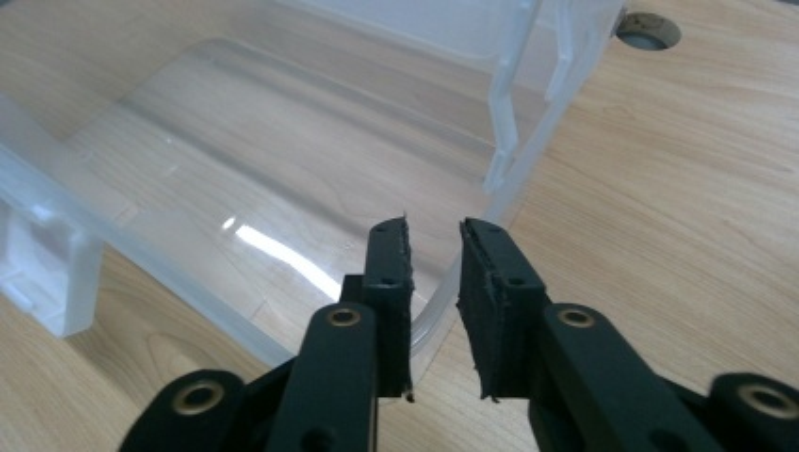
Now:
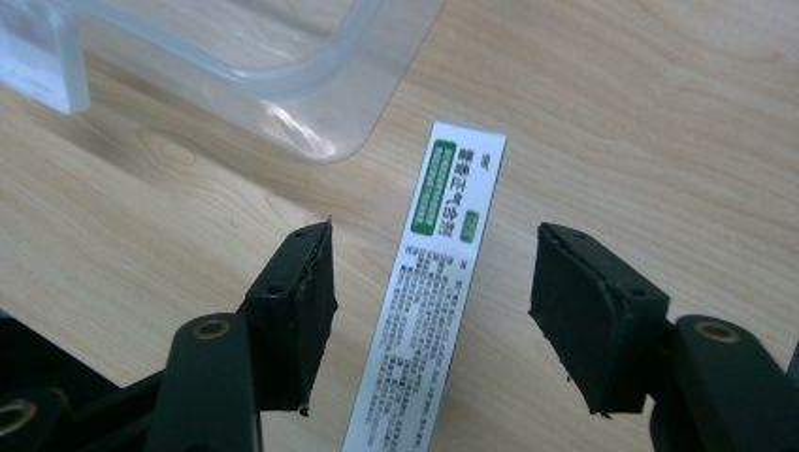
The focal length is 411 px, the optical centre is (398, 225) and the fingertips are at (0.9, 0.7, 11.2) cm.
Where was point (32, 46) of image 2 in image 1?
[48, 252]
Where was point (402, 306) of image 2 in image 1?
out of view
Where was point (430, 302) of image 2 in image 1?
out of view
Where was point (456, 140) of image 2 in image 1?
out of view
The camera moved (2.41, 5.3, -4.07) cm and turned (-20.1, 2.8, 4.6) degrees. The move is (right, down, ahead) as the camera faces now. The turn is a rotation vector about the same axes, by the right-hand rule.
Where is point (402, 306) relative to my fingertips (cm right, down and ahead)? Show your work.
Same point in image 1: out of view, so can't triangulate
Depth ≈ 13.8 cm
Right of the camera = (x − centre x) × depth / focal length = (402 − 398) × 13.8 / 411 = 0.1 cm
Down from the camera = (y − centre y) × depth / focal length = (306 − 225) × 13.8 / 411 = 2.7 cm
Offset = (right, down, depth) − fingertips = (0.1, 2.7, 13.8) − (0.9, 0.7, 11.2) = (-0.8, 2.0, 2.6) cm
Between the fingers? no
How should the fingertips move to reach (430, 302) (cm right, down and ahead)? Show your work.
Same point in image 1: out of view, so can't triangulate
Depth ≈ 13.8 cm
Right of the camera = (x − centre x) × depth / focal length = (430 − 398) × 13.8 / 411 = 1.1 cm
Down from the camera = (y − centre y) × depth / focal length = (302 − 225) × 13.8 / 411 = 2.6 cm
Offset = (right, down, depth) − fingertips = (1.1, 2.6, 13.8) − (0.9, 0.7, 11.2) = (0.2, 1.9, 2.6) cm
Between the fingers? no
